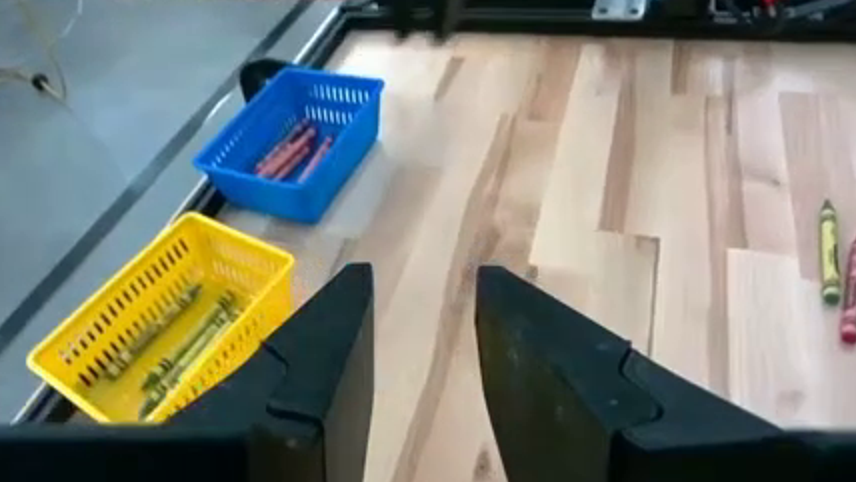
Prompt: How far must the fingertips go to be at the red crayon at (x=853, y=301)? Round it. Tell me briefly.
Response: Estimated at 41 cm.

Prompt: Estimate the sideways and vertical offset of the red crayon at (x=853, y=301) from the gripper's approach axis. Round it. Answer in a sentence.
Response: It's 29 cm to the right and 15 cm down in the gripper's frame.

